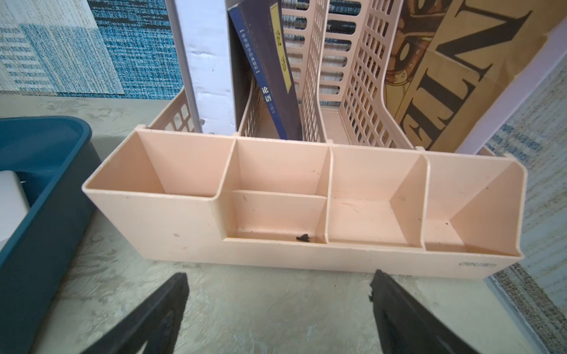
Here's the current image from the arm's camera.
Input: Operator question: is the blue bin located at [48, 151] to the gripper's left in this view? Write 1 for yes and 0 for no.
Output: 1
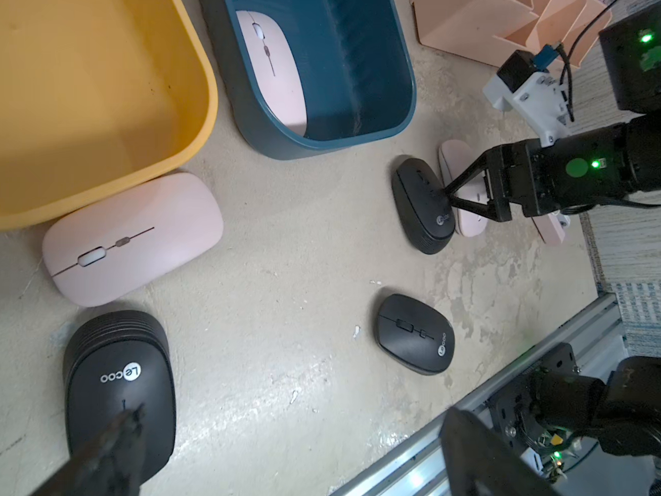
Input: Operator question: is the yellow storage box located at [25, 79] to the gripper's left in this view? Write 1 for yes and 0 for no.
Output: 1
